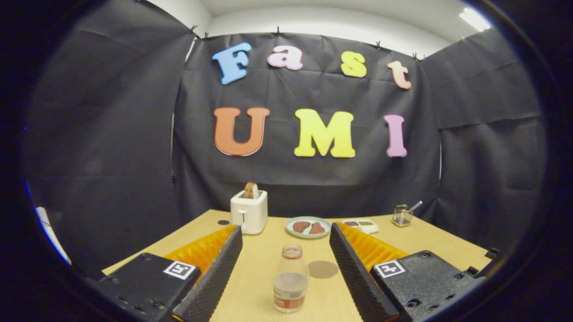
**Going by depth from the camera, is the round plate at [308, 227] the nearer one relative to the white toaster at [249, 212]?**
No.

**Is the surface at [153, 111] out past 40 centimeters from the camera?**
Yes.

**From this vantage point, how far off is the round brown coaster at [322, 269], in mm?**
Approximately 409 millimeters.

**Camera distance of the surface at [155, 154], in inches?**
Approximately 29.2 inches.

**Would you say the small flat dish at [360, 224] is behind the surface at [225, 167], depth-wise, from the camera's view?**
No.

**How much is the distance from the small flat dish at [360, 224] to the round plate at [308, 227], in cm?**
Approximately 25.6 centimeters.

